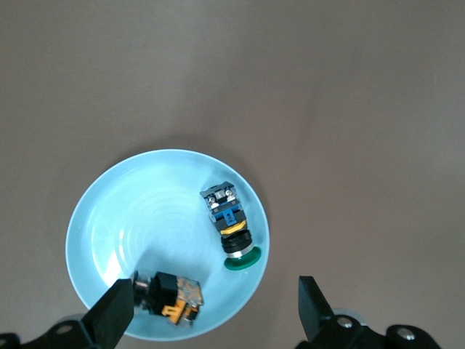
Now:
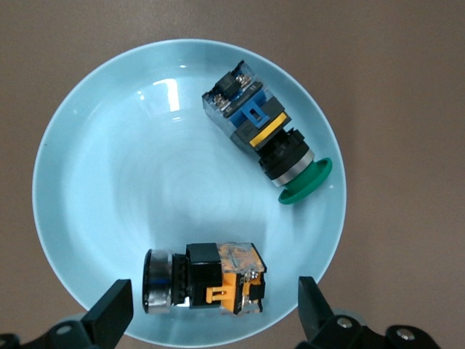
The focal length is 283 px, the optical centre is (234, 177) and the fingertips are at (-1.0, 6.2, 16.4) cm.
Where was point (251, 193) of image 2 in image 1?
[208, 251]
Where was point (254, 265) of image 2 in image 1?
[197, 299]
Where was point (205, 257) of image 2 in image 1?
[169, 286]
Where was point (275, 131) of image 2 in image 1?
[236, 231]
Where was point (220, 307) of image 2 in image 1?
[168, 318]
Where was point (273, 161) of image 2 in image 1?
[229, 244]
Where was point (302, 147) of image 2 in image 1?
[248, 241]
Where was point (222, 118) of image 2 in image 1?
[210, 213]
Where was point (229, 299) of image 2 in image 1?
[175, 315]
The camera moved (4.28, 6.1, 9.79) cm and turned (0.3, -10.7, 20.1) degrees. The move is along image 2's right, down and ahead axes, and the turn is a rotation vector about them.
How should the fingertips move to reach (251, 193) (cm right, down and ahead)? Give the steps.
Same point in image 1: (208, 251)
Lens distortion: small
With the camera's turn undone = (208, 251) rotated by (-0.3, 10.7, -20.1) degrees = (288, 248)
Shift in y = 248 − 193 = 55 px
Pixels from centre = 248 − 177 = 71 px
Depth = (focal length × move down − pixels from centre × move ahead) / shift = (283 × 6.1 − 71 × 9.79) / 55 = (1726.3 − 695.09) / 55 = 1031.21 / 55 = 18.7 cm
Right of the camera = (x − centre x) × depth / focal length = (251 − 234) × 18.7 / 283 = 1.1 cm
Down from the camera = (y − centre y) × depth / focal length = (193 − 177) × 18.7 / 283 = 1.1 cm
From the fingertips = (right, down, depth) − fingertips = (1.1, 1.1, 18.7) − (-1.0, 6.2, 16.4) = (2.1, -5.1, 2.3) cm
Between the fingers? no
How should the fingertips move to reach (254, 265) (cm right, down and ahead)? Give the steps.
Same point in image 1: (197, 299)
Lens distortion: small
With the camera's turn undone = (197, 299) rotated by (-0.3, 10.7, -20.1) degrees = (294, 298)
Shift in x = 294 − 254 = 40 px
Pixels from centre = 294 − 234 = 60 px
Depth = (focal length × move right − pixels from centre × move ahead) / shift = (283 × 4.28 − 60 × 9.79) / 40 = (1211.24 − 587.4) / 40 = 623.84 / 40 = 15.6 cm
Right of the camera = (x − centre x) × depth / focal length = (254 − 234) × 15.6 / 283 = 1.1 cm
Down from the camera = (y − centre y) × depth / focal length = (265 − 177) × 15.6 / 283 = 4.9 cm
From the fingertips = (right, down, depth) − fingertips = (1.1, 4.9, 15.6) − (-1.0, 6.2, 16.4) = (2.1, -1.3, -0.8) cm
Between the fingers? maybe
